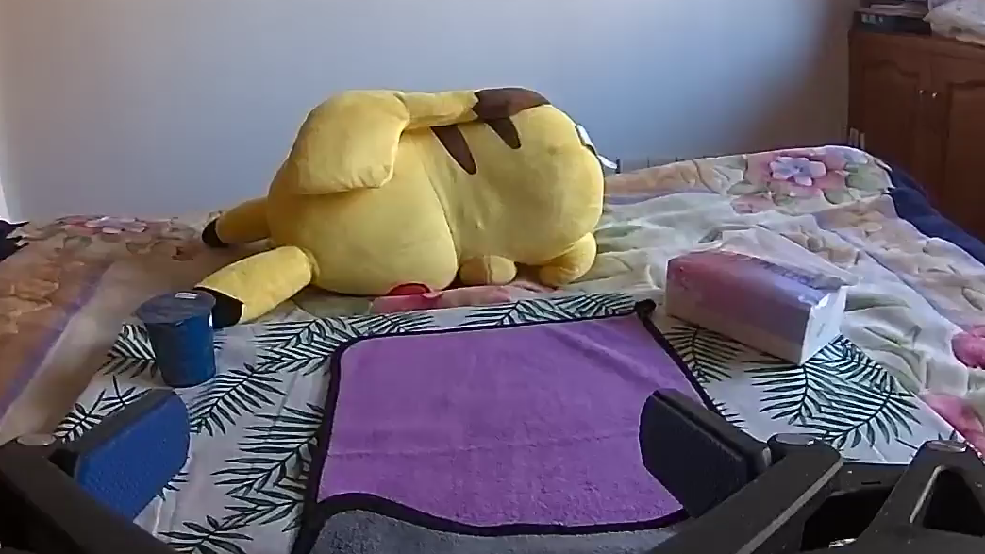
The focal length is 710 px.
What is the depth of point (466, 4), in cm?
170.7
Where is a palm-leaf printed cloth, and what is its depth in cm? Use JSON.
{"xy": [243, 429], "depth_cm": 50.7}
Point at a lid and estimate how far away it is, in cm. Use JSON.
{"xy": [175, 306], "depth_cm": 57.3}
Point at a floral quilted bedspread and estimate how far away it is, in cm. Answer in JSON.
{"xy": [885, 222], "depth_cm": 86.9}
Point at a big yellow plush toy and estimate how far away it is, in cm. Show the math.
Pixel: (442, 189)
Endpoints: (391, 89), (413, 291)
Size in pixels = √((413 - 391)² + (291 - 89)²) = 203 px
Real size ≈ 22.8 cm
Depth = focal length × real size / size in pixels = 710 × 22.8 / 203 = 79.7 cm
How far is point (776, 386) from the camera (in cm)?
49.9
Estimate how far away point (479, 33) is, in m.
1.732
